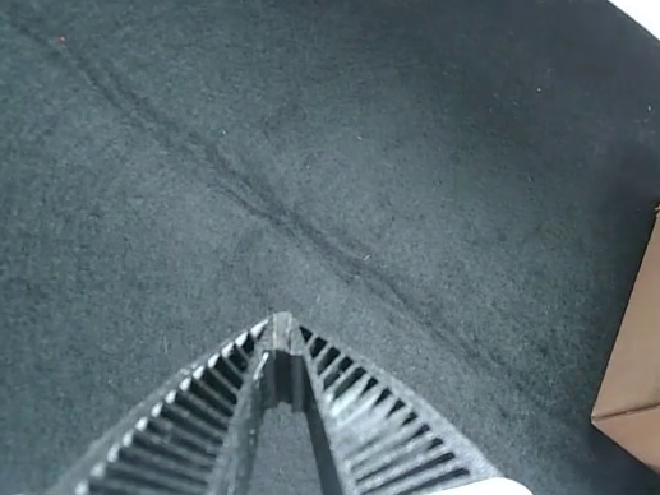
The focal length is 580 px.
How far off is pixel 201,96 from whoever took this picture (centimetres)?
Approximately 21.9 cm.
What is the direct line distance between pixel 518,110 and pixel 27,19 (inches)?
They're about 8.5 in apart.
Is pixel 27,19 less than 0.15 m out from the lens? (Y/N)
N
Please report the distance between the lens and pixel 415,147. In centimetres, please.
24.9 cm or so.
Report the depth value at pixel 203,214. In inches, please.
About 7.7 in from the camera.
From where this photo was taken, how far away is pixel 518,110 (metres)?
Roughly 0.289 m from the viewpoint.
